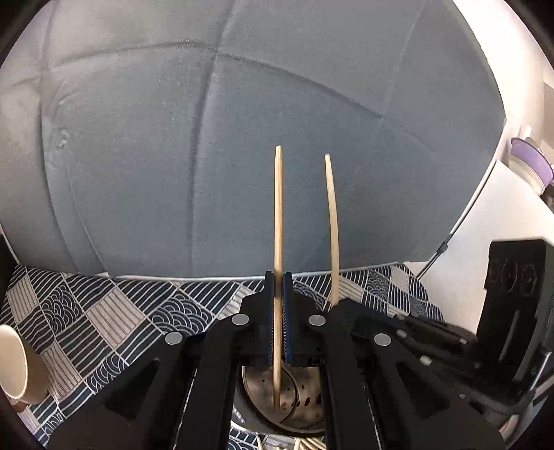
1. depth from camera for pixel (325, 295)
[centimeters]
39.1 cm.
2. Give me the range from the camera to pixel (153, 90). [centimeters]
13.6 cm.
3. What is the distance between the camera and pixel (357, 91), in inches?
7.5 in.
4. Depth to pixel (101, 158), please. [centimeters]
15.5 cm.
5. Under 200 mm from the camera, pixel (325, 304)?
No.
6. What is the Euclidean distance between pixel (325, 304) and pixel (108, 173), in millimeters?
396 mm.
